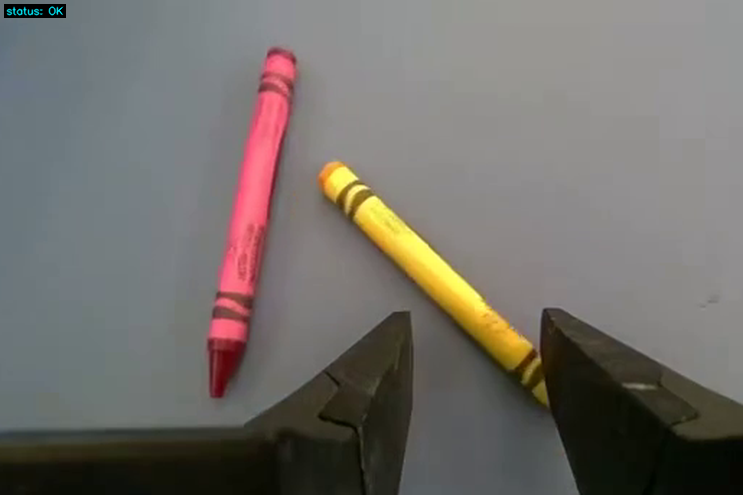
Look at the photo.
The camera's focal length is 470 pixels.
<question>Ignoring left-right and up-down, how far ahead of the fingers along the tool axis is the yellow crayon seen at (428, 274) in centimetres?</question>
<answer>1.1 cm</answer>
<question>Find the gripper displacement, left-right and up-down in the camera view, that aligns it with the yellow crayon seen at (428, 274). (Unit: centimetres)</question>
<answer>left 1.0 cm / up 1.1 cm</answer>
